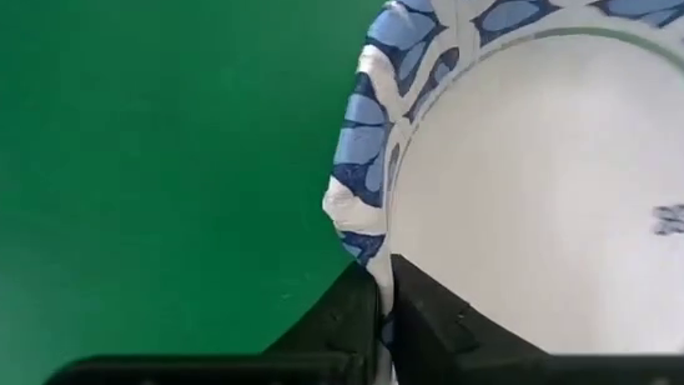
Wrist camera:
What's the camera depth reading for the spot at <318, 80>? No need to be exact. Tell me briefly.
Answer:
Estimated at 15 centimetres.
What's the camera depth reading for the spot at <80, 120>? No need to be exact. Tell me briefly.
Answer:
Estimated at 15 centimetres.
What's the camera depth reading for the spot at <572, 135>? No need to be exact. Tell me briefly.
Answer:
Estimated at 14 centimetres.
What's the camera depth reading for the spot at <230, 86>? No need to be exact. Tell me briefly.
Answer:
Estimated at 14 centimetres.
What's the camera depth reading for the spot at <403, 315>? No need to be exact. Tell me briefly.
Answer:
Estimated at 8 centimetres.
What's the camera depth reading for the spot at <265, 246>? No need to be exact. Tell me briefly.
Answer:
Estimated at 15 centimetres.
